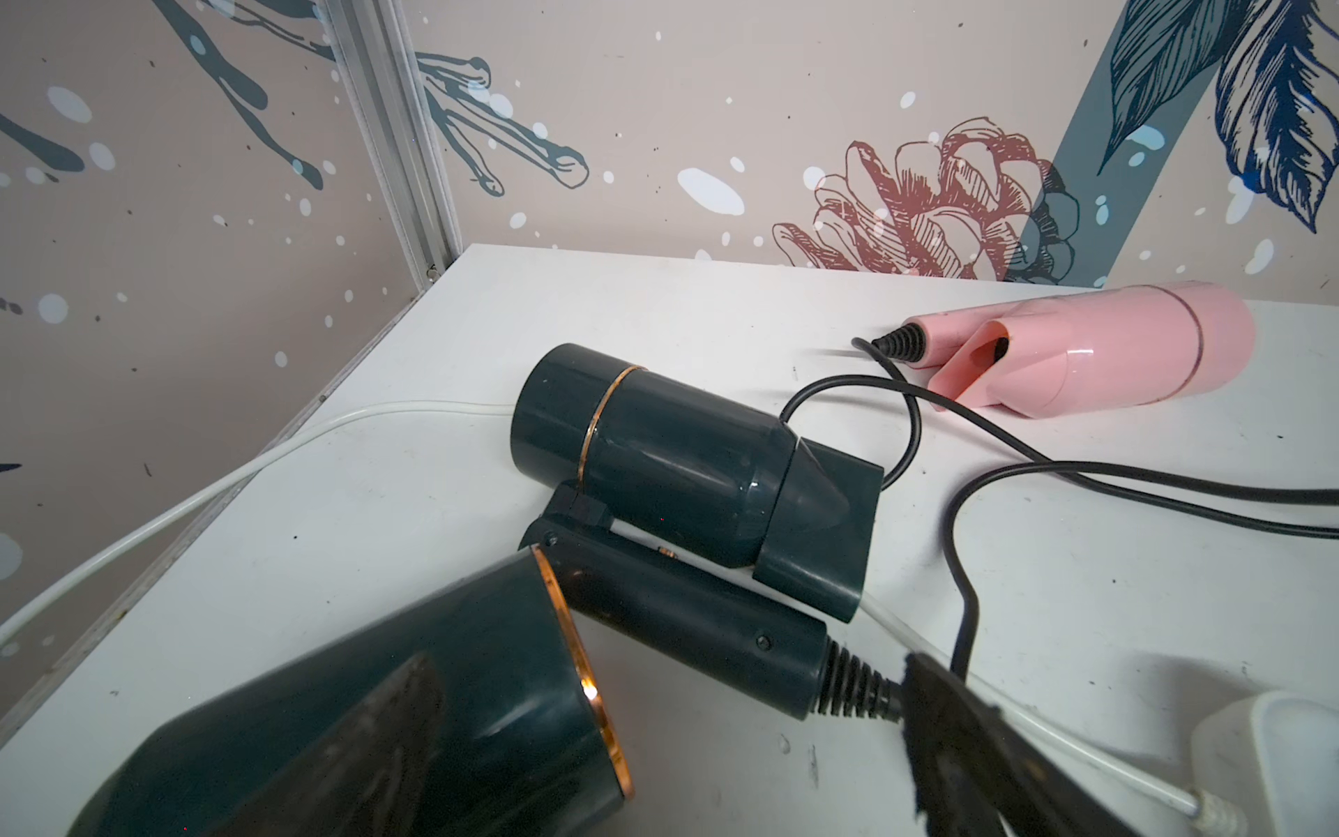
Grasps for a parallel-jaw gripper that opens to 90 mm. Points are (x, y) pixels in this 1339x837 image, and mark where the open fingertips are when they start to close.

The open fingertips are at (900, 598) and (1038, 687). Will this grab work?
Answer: Yes

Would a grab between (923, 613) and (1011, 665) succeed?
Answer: Yes

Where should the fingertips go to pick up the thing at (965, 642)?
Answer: [[935, 611], [993, 663]]

